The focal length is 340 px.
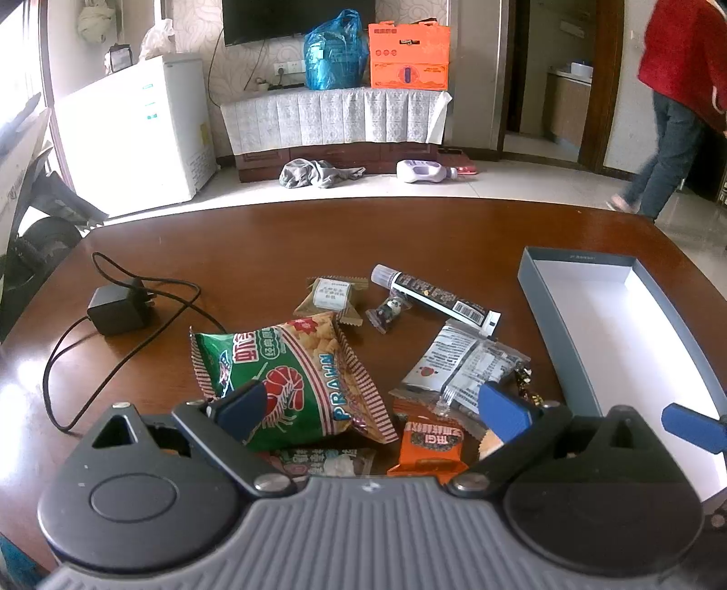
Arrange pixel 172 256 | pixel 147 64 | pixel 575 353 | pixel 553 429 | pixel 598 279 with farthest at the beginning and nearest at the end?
pixel 147 64
pixel 172 256
pixel 598 279
pixel 575 353
pixel 553 429

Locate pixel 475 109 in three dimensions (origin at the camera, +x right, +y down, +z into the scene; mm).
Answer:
(699, -1263, 1843)

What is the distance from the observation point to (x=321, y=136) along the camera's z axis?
161.7 centimetres

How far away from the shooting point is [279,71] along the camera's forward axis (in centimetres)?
165.9

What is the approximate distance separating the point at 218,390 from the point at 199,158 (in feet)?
6.275

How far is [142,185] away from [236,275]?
5.406ft

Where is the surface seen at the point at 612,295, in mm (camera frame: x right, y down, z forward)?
(295, -11, 329)

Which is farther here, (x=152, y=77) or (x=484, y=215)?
(x=152, y=77)

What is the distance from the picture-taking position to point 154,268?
417 millimetres

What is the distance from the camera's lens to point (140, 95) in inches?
44.57

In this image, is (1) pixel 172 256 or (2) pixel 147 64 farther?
(2) pixel 147 64

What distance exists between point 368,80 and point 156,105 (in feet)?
3.655

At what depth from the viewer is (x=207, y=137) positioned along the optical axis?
1748 mm

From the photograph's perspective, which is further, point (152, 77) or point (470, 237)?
point (152, 77)

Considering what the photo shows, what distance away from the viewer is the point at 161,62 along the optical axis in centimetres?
104.2

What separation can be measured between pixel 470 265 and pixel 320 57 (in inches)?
62.00

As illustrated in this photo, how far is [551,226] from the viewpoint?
0.489m

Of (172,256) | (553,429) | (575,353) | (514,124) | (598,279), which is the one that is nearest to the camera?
(553,429)

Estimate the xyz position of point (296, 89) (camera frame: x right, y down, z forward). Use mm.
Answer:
(-387, -1184, 1563)

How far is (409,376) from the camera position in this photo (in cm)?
26.1

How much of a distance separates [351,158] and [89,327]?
1.637 metres

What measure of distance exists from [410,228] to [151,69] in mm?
1583

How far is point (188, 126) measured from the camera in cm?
146.1
